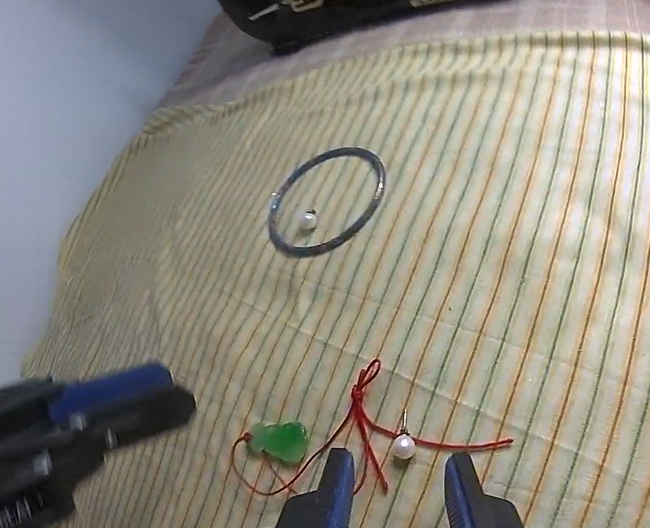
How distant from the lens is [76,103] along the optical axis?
16.54 inches

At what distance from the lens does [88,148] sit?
44.4 centimetres

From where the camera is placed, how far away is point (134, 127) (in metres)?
0.49

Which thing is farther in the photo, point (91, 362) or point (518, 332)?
point (91, 362)

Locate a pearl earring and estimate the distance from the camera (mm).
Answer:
(402, 443), 142 mm

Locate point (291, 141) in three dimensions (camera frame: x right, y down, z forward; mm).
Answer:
(-24, -82, 273)

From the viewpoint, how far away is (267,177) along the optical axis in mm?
269

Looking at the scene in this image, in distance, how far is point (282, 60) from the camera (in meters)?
0.36

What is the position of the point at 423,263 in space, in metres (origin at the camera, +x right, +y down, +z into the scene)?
(0.041, -0.001, 0.175)

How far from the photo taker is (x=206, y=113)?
38.0cm

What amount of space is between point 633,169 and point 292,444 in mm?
189

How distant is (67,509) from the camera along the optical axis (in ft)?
0.32

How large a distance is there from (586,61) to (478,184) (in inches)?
4.16

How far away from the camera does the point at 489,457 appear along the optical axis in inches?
4.85

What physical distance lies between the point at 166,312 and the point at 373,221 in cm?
14.5

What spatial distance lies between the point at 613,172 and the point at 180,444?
250 mm

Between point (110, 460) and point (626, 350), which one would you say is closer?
point (626, 350)

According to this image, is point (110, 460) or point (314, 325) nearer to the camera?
point (314, 325)

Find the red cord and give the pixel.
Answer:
(367, 421)
